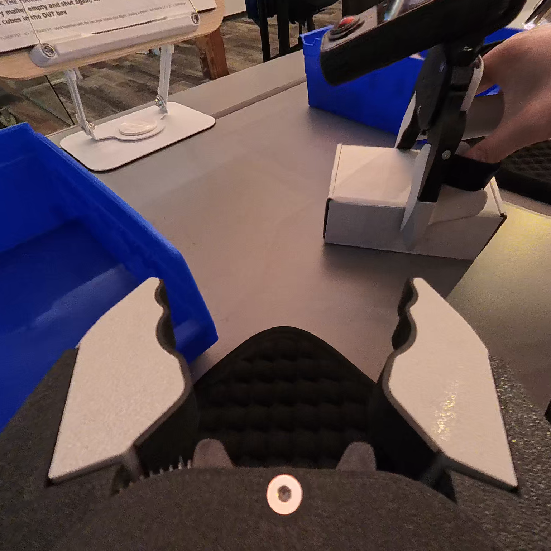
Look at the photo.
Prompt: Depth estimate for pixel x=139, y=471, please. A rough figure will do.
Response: approx. 0.06 meters

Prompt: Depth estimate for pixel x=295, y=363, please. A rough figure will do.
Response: approx. 0.21 meters

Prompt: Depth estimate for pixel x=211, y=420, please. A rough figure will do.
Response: approx. 0.19 meters

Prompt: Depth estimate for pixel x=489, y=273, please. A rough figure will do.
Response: approx. 0.27 meters

